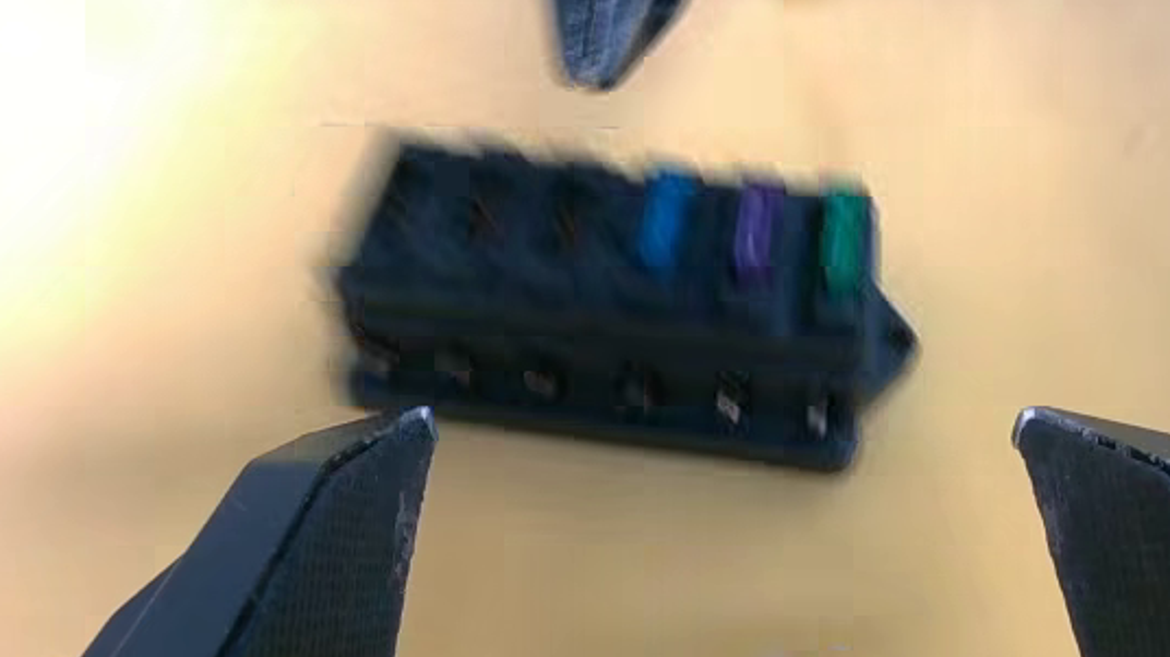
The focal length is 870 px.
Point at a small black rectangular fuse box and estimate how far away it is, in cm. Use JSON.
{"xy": [671, 306], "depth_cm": 14.9}
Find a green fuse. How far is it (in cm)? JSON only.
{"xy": [845, 208], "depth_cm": 15.7}
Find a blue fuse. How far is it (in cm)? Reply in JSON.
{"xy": [671, 195], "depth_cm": 15.9}
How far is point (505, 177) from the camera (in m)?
0.17
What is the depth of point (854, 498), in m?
0.16
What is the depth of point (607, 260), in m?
0.15
